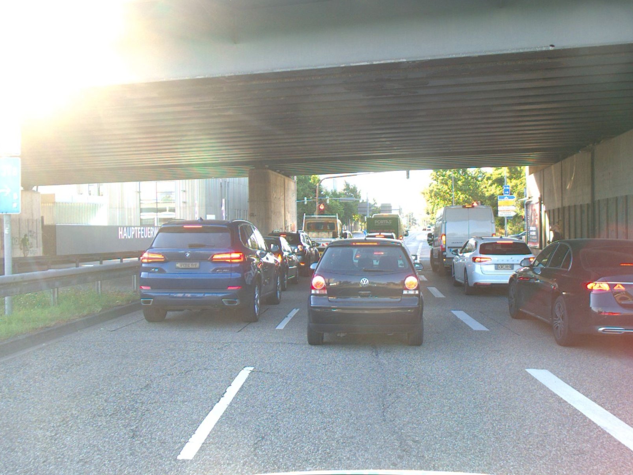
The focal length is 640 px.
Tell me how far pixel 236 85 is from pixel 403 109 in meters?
5.55

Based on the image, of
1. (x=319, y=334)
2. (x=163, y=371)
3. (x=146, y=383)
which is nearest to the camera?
(x=146, y=383)

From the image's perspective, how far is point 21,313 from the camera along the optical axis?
10.5m

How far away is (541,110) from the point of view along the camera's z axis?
64.5ft

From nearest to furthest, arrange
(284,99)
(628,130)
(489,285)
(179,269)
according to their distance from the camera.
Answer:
(179,269), (489,285), (284,99), (628,130)

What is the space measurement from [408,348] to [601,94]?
1232cm

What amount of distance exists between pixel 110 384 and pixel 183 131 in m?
17.6

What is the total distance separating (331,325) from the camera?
854 cm

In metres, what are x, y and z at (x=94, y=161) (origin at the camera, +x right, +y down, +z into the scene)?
(-10.94, -3.57, 32.11)

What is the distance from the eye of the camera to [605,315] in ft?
25.6

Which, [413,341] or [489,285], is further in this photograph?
[489,285]

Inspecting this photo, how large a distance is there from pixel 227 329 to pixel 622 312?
586 centimetres

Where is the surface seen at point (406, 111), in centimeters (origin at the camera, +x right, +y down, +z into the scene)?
(283, -377, 1992)

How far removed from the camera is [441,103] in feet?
60.7

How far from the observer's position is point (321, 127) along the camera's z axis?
900 inches

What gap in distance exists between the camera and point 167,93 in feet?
54.9

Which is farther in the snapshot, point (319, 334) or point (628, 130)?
point (628, 130)

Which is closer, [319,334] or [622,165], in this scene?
[319,334]

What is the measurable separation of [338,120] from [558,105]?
705 centimetres

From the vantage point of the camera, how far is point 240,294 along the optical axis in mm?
10552

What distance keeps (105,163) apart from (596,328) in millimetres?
29736

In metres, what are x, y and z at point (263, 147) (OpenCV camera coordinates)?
(-2.32, -3.73, 27.94)

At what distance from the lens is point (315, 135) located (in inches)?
958
